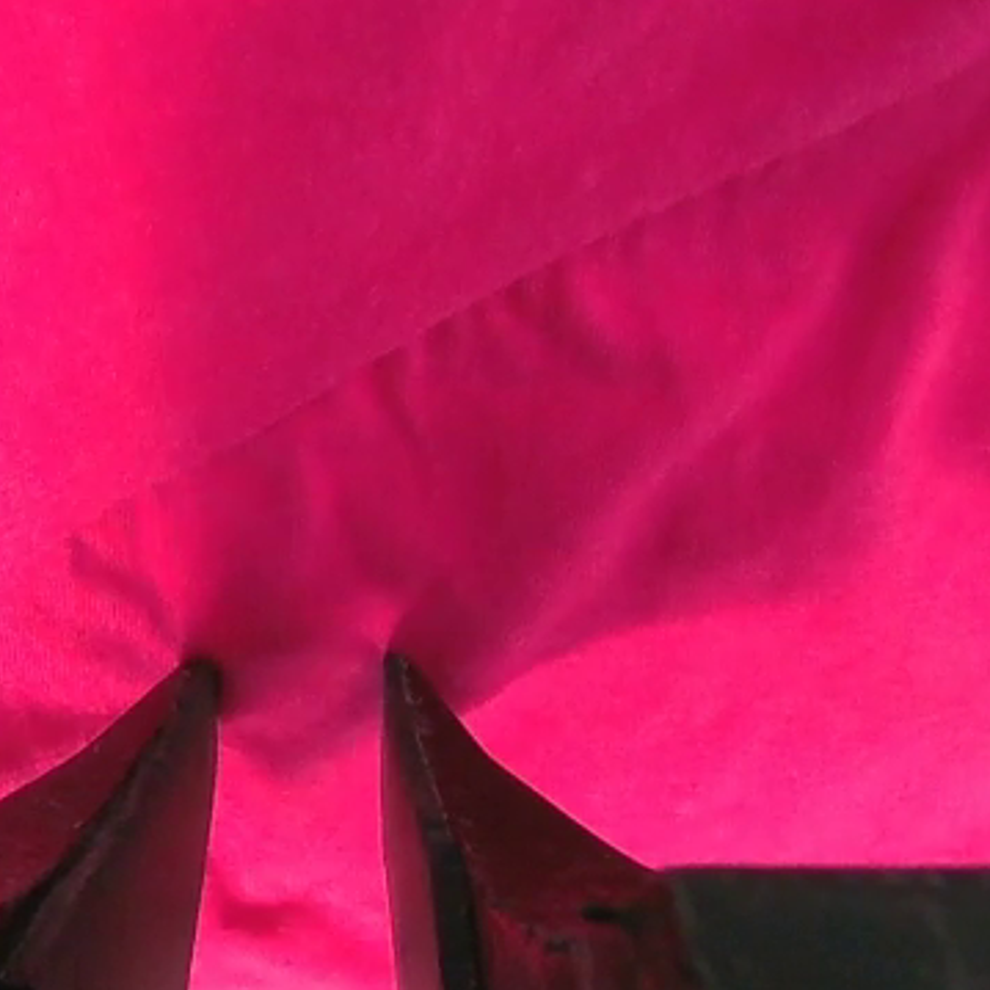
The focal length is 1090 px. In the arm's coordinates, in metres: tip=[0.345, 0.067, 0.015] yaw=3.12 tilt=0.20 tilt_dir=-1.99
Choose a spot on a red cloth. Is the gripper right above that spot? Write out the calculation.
Red cloth: at (646, 312)
Going straight down, the gripper lands at: (295, 688)
Gap right in the picture ≈ 0.039 m
Gap up in the picture ≈ 0.056 m
Picture right, in the arm's axes = (cos(yaw), sin(yaw)) = (cos(3.12), sin(3.12)) = (-1.000, 0.022)
Picture up, in the arm's axes = (-sin(yaw), cos(yaw)) = (-0.022, -1.000)
Move = gap right × picture right + gap up × picture up = 0.039 × (-1.000, 0.022) + 0.056 × (-0.022, -1.000) = (-0.040, -0.055) m
Target = tip + move = (0.345, 0.067) + (-0.040, -0.055) = (0.305, 0.012) m
Distance to move = √((-0.040)² + (-0.055)²) = 0.068 m
Lined up (within 0.02 m)? 0.068 ≥ 0.02, so no
